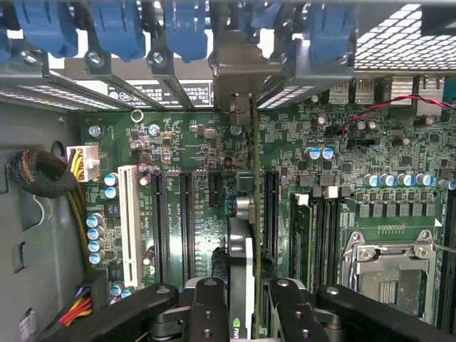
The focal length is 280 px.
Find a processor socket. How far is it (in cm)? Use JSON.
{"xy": [393, 273], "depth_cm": 21.8}
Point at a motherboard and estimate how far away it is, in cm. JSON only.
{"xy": [353, 209], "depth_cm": 21.2}
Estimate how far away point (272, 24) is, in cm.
8.7
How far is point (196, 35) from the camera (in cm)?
7.9
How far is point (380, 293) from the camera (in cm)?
22.0
